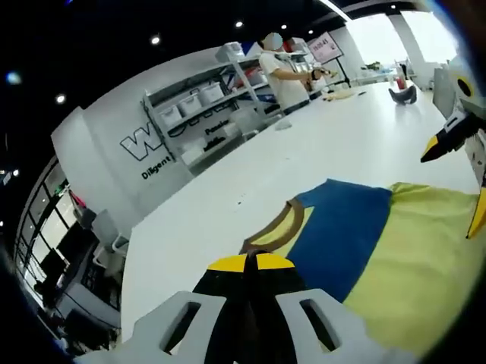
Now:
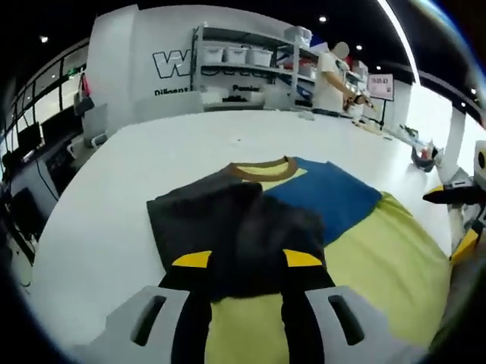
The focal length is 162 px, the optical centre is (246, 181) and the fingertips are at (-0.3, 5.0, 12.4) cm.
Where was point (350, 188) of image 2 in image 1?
[358, 200]
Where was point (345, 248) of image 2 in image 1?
[375, 276]
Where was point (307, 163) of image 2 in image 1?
[309, 196]
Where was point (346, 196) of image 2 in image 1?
[358, 213]
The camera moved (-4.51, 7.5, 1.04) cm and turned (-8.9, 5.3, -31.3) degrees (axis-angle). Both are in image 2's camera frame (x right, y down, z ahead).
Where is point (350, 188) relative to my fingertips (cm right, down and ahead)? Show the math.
Match in image 1: (358, 200)
Lens distortion: too large to triangulate
Depth ≈ 22.9 cm
Right of the camera ≈ 17.3 cm
Down from the camera ≈ 1.1 cm
From the fingertips = (right, down, depth) - fingertips = (17.3, 1.1, 22.9) - (-0.3, 5.0, 12.4) = (17.6, -3.9, 10.5) cm
Would closing now pinch that exact spot? no
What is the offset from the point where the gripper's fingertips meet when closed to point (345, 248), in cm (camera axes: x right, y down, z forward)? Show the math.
Match in image 1: (375, 276)
Lens distortion: large, but it has little effect on this depth
Without the rotation = (375, 276) rotated by (8.9, -5.3, 31.3) degrees = (291, 283)
Parallax in x = 291 - 345 = -54 px
Pixels from centre = 291 - 246 = 45 px
Depth = (focal length · move right - pixels from centre · move ahead) / parallax = (162 · (-4.51) - 45 · 1.04) / (-54) = (-730.62 - 46.8) / (-54) = -777.42 / (-54) = 14.4 cm
Right of the camera ≈ 11.1 cm
Down from the camera ≈ 7.4 cm
From the fingertips = (right, down, depth) - fingertips = (11.1, 7.4, 14.4) - (-0.3, 5.0, 12.4) = (11.4, 2.4, 2.0) cm
Would closing now pinch that exact spot? no
